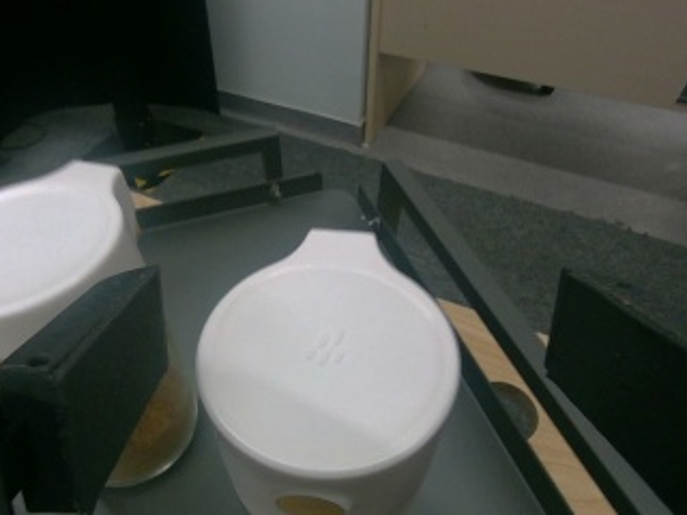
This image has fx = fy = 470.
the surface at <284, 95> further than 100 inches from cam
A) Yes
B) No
B
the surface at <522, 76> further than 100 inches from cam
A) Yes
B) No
B
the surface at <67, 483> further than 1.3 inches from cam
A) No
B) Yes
B
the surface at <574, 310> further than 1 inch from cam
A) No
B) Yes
B
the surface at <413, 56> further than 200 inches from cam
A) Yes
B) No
B
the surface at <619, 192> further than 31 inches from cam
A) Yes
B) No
A
